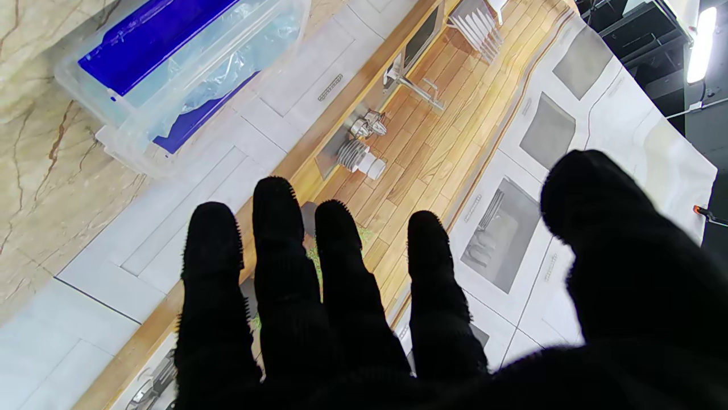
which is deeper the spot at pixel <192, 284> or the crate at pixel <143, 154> the crate at pixel <143, 154>
